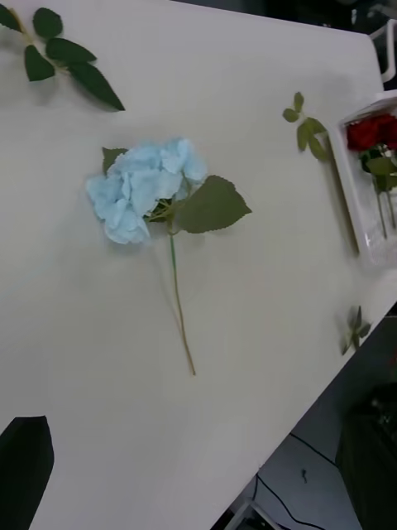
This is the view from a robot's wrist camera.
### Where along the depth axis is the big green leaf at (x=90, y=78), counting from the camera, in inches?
14.8

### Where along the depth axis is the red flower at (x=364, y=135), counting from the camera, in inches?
28.7

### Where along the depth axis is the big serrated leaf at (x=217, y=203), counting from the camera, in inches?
17.0

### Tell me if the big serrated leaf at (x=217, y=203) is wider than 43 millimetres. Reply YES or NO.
YES.

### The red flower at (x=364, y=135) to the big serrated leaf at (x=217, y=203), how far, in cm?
50.8

